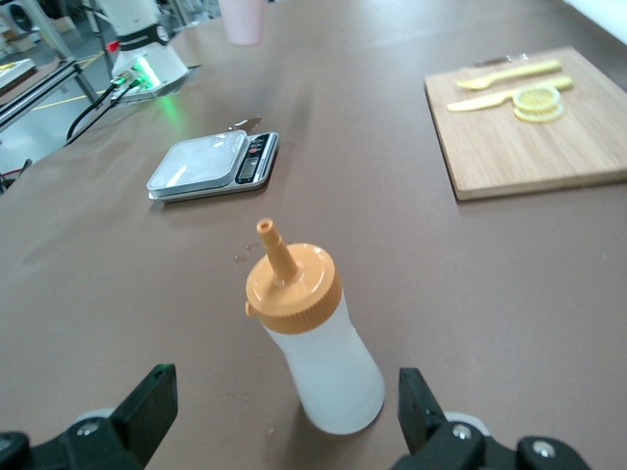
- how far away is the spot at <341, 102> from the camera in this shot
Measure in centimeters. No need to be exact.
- 72 cm.
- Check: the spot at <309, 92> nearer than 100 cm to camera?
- Yes.
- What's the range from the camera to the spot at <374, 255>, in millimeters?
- 427 mm.
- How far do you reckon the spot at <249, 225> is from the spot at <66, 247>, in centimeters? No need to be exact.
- 32 cm.
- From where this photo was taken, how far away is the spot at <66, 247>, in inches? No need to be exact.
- 23 in.
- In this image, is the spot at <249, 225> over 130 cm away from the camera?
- No.
